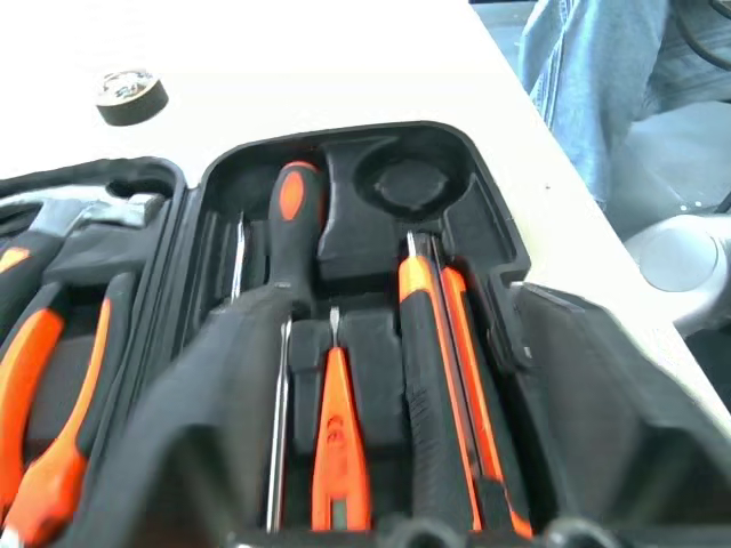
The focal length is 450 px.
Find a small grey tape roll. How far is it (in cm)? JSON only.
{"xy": [133, 96], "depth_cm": 31.3}
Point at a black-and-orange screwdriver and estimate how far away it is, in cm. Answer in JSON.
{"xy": [340, 490], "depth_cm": 13.6}
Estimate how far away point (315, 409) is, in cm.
15.8
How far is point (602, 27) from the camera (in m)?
0.709
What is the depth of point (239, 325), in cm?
7.9
